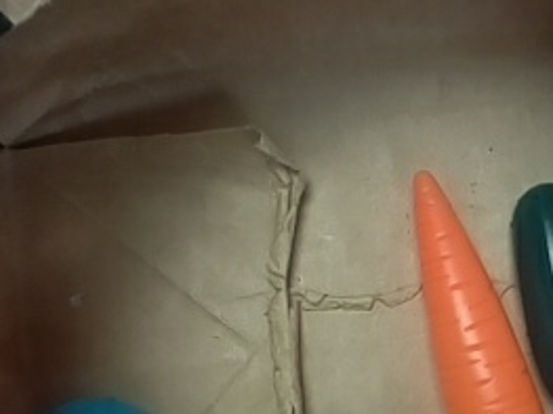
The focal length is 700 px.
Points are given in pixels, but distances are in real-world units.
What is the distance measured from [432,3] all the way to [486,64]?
2.7cm

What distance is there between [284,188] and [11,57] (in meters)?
0.083

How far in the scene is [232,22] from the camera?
223 mm

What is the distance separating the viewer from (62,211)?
0.791 feet

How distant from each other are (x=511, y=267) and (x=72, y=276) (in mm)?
143

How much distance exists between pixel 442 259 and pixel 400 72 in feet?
0.210

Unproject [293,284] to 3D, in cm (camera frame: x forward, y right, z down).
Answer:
(22.5, 0.5, 2.4)

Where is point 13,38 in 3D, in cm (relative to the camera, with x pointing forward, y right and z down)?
(19.3, -6.6, -4.2)

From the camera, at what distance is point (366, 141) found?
231 mm

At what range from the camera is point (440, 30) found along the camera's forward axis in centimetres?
22.5

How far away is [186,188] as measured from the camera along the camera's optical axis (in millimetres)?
234

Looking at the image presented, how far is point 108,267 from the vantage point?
9.25 inches

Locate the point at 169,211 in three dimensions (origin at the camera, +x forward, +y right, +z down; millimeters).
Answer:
(234, -35, 1)

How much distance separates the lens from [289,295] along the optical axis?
0.224 m

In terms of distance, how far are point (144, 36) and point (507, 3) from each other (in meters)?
0.110

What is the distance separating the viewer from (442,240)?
0.689 ft

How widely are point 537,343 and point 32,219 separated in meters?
0.168

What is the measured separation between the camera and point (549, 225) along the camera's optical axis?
0.666 ft
